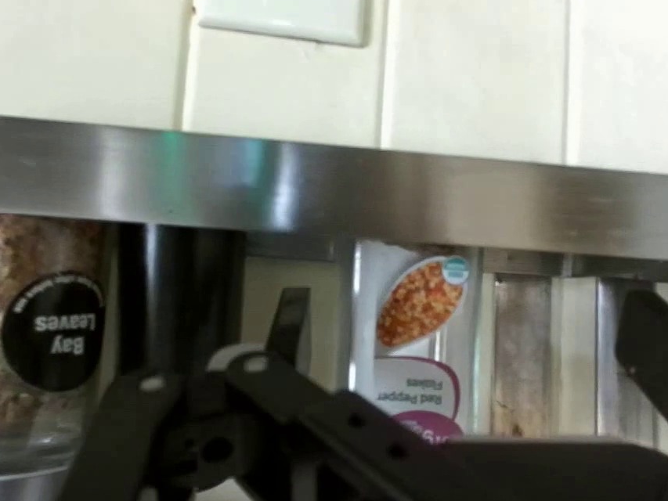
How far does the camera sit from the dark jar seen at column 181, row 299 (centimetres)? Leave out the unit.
16.7
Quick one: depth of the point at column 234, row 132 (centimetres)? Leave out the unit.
23.8
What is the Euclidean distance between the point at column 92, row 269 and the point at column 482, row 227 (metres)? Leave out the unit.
0.104
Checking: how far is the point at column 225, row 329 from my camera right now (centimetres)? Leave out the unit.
17.6
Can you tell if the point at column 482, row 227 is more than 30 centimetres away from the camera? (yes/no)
No.
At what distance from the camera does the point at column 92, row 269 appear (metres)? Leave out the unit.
0.155
